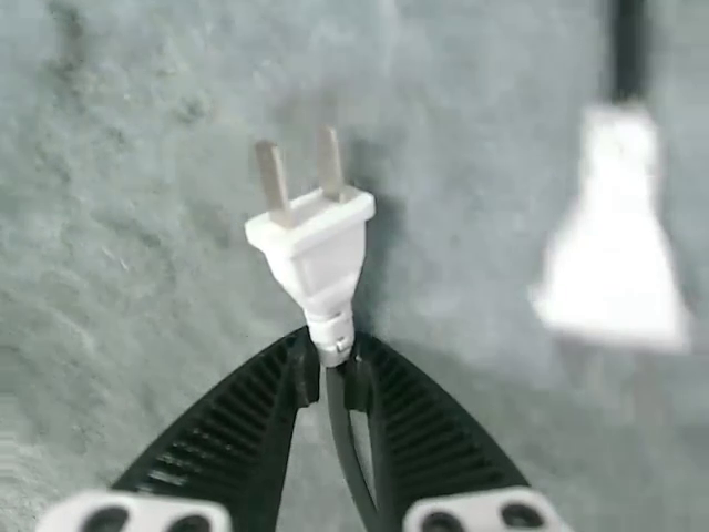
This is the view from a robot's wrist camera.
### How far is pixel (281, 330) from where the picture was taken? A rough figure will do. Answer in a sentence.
By my estimate, pixel (281, 330) is 13 cm from the camera.

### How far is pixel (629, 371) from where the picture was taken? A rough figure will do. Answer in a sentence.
By my estimate, pixel (629, 371) is 11 cm from the camera.

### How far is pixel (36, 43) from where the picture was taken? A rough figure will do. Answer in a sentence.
By my estimate, pixel (36, 43) is 11 cm from the camera.

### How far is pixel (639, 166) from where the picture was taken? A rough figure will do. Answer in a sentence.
By my estimate, pixel (639, 166) is 9 cm from the camera.

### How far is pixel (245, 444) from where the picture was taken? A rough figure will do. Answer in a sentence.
By my estimate, pixel (245, 444) is 9 cm from the camera.

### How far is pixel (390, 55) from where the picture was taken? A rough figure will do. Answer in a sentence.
By my estimate, pixel (390, 55) is 9 cm from the camera.

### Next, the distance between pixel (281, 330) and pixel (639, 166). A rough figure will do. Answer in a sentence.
Between pixel (281, 330) and pixel (639, 166), the distance is 9 cm.

